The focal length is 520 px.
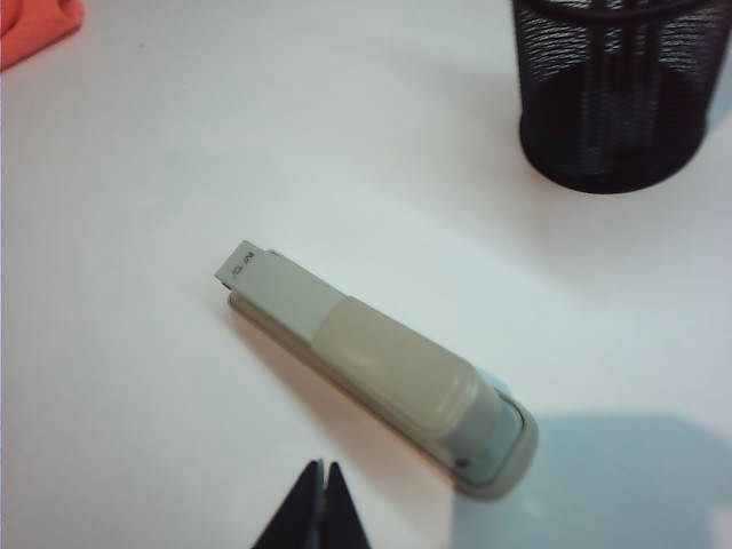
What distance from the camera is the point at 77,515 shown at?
246 mm

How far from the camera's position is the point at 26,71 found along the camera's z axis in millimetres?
462

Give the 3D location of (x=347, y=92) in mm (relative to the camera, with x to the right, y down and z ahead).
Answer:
(-16, -112, 322)

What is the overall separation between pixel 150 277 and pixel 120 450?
0.315 ft

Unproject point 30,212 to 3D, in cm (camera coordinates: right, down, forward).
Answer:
(-24.0, -4.2, 36.6)

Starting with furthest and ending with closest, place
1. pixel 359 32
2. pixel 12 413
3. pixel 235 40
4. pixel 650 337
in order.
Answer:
pixel 235 40
pixel 359 32
pixel 12 413
pixel 650 337

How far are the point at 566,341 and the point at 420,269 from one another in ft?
0.240

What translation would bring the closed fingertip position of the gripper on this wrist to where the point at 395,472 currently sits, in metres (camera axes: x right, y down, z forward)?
(0.018, 0.043, 0.114)

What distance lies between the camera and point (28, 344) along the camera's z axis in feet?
1.008

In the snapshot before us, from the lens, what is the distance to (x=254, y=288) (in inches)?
9.07

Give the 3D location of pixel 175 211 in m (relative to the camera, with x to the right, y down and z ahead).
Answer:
(-0.121, -0.038, 0.320)

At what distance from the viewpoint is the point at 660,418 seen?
0.623 ft

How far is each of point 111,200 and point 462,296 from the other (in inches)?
9.67

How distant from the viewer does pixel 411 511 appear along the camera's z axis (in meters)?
0.201

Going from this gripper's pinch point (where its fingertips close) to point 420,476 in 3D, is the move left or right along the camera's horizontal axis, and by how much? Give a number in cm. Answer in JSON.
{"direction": "right", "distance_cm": 2.8}

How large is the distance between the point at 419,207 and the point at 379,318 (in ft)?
0.315

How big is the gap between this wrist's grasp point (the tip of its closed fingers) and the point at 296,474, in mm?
137

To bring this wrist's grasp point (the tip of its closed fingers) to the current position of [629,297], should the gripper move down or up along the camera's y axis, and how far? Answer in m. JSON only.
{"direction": "up", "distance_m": 0.027}

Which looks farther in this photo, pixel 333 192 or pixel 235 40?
pixel 235 40

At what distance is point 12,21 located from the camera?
1.533 ft

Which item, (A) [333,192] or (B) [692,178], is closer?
(B) [692,178]

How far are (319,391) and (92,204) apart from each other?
0.221 m

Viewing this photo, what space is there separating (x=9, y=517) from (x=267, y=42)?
1.061ft

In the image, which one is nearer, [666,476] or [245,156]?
[666,476]

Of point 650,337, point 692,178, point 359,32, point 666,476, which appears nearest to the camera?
point 666,476

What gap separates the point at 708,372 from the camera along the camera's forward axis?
0.630 feet

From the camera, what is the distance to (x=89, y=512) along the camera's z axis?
244 mm
